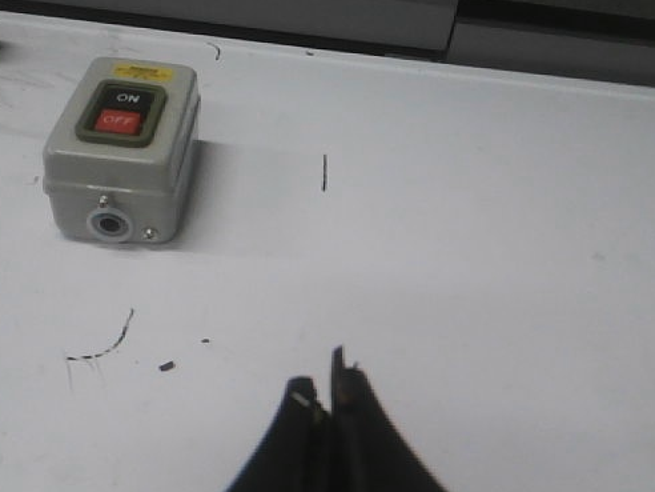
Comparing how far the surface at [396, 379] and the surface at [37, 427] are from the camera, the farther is the surface at [396, 379].
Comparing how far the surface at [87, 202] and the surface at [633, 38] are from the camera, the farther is the surface at [633, 38].
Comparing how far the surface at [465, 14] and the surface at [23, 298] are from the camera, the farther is the surface at [465, 14].
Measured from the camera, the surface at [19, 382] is 25.6 cm away.
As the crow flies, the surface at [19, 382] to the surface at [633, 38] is 49.4 cm.
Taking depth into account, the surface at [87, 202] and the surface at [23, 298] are 5.0 cm apart.
